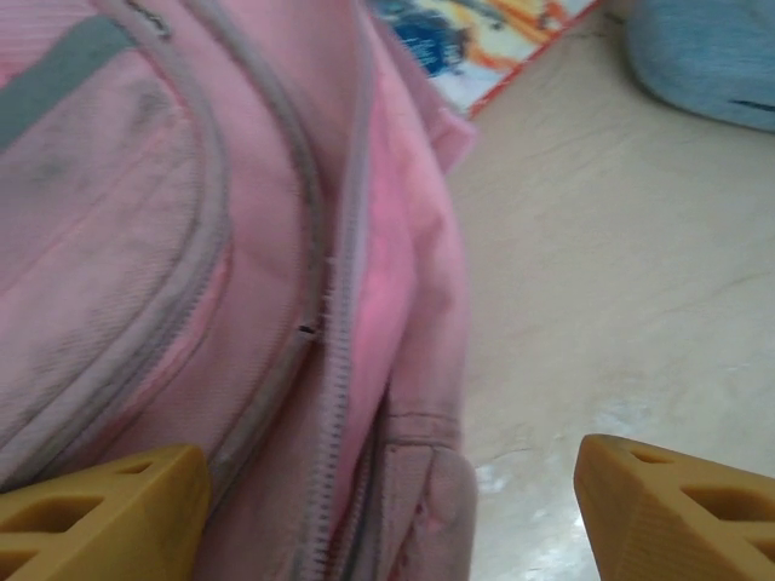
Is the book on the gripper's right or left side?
right
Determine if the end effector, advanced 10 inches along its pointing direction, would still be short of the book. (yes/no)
no
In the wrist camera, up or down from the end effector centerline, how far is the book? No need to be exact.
up 3 inches
